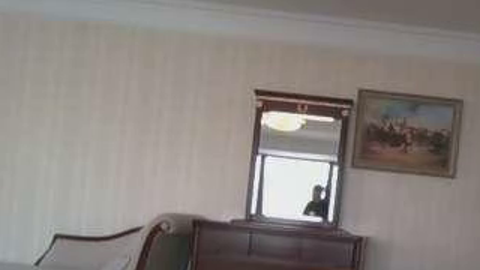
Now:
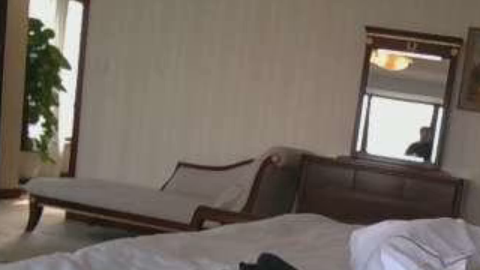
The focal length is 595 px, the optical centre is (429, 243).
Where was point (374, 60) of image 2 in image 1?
[265, 122]
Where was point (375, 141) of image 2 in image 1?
[270, 202]
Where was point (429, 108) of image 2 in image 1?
[325, 166]
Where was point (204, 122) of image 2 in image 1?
[84, 190]
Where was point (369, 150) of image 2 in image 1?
[265, 212]
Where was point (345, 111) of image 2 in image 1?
[238, 174]
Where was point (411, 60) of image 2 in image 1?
[303, 121]
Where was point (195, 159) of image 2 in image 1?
[75, 230]
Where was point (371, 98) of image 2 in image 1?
[264, 158]
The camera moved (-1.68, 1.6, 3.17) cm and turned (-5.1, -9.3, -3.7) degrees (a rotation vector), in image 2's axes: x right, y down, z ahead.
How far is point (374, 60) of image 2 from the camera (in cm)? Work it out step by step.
Match in image 1: (265, 122)
Lens distortion: small
With the camera's turn undone = (265, 122) rotated by (5.1, 9.3, 3.7) degrees = (372, 63)
Disparity in y = 63 - 60 = 3 px, too small to triangulate
Estimated depth ≈ 425.6 cm
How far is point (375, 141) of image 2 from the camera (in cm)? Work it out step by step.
Match in image 1: (270, 202)
Lens distortion: small
With the camera's turn undone = (270, 202) rotated by (5.1, 9.3, 3.7) degrees = (373, 143)
Disparity in x = 373 - 375 = -2 px, too small to triangulate
Estimated depth ≈ 432.3 cm
